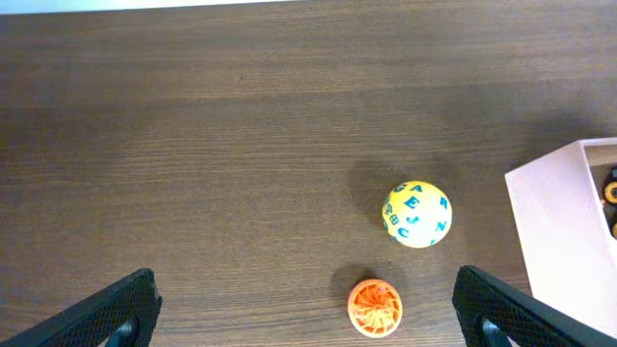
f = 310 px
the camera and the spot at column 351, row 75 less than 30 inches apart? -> Yes
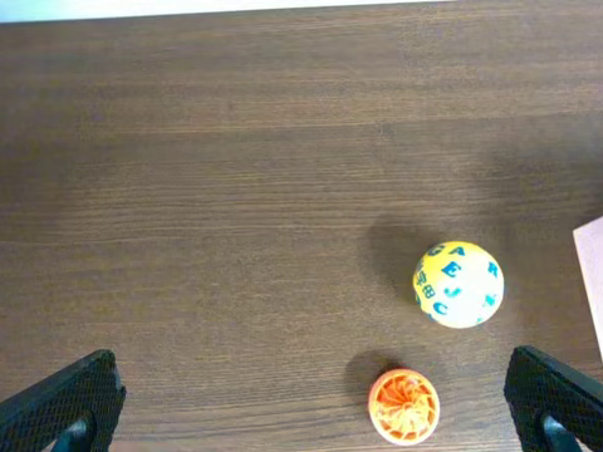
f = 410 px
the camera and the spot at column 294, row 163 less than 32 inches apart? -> Yes
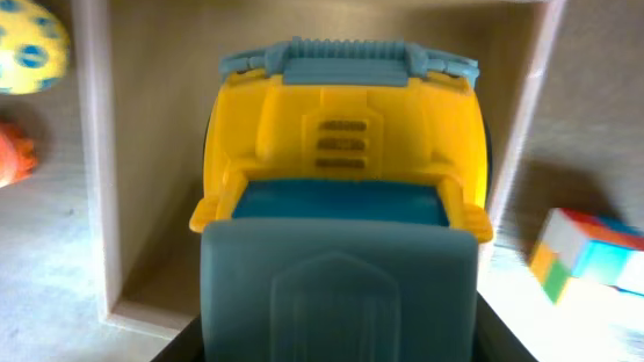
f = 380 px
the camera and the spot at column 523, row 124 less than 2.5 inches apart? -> No
